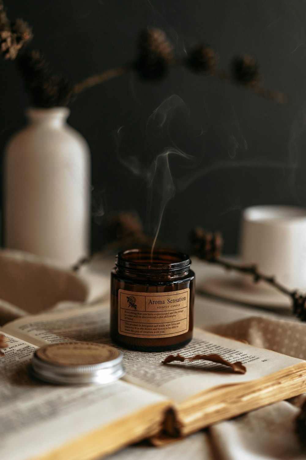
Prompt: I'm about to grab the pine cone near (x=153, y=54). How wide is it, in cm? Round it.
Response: Around 4 cm

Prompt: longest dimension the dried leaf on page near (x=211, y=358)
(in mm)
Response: Around 57 mm

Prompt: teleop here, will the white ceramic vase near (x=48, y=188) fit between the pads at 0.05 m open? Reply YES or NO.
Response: NO

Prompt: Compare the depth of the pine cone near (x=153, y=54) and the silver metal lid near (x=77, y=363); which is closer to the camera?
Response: The silver metal lid

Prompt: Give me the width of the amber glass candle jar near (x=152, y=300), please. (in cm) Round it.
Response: Around 6 cm

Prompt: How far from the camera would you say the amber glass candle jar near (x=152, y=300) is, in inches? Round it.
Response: Around 22 in

